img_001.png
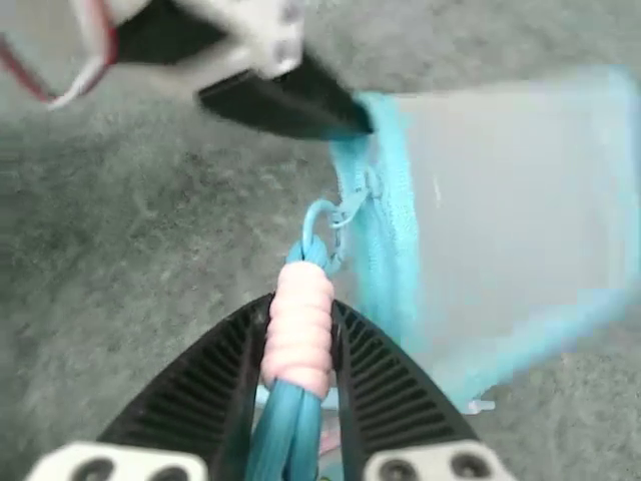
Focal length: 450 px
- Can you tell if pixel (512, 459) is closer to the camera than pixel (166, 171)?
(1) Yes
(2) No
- 2
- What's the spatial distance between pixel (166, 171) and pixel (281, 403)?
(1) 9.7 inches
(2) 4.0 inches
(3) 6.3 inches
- 3
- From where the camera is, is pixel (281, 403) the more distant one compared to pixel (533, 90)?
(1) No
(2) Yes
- 1
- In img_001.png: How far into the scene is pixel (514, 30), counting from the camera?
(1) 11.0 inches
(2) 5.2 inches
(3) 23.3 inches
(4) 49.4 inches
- 1
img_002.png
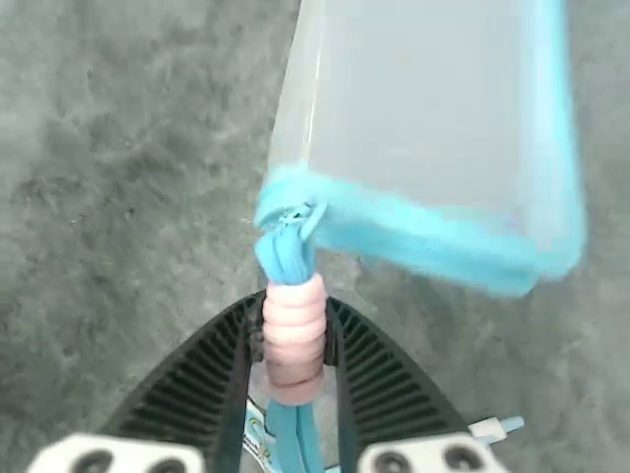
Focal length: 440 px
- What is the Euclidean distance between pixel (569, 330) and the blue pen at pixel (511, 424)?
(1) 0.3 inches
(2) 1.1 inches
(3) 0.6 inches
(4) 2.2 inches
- 4
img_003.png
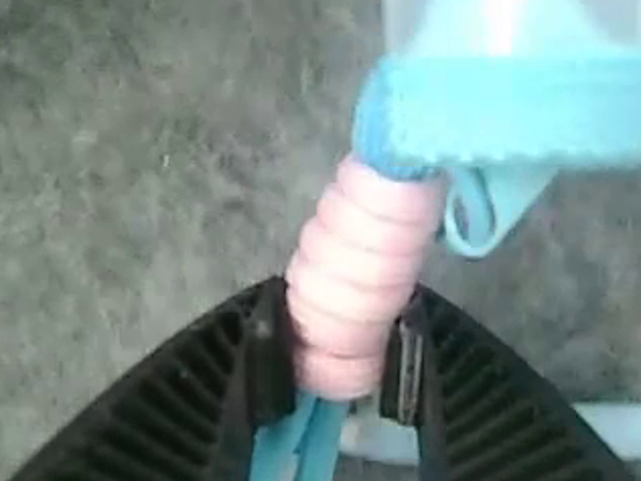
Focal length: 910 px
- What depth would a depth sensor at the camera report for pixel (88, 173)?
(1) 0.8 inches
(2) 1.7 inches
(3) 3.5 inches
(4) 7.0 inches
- 4
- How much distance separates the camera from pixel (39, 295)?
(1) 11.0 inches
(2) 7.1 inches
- 2
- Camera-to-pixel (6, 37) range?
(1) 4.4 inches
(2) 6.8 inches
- 2
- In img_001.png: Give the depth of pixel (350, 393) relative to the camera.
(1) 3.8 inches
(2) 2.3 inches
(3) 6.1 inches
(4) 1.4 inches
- 1
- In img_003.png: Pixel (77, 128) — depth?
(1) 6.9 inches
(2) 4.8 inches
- 1
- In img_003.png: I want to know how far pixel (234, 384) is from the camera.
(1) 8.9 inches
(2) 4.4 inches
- 2
